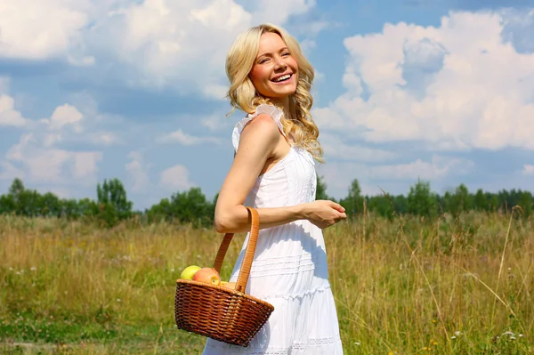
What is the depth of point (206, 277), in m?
2.352
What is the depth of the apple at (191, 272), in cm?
246.6
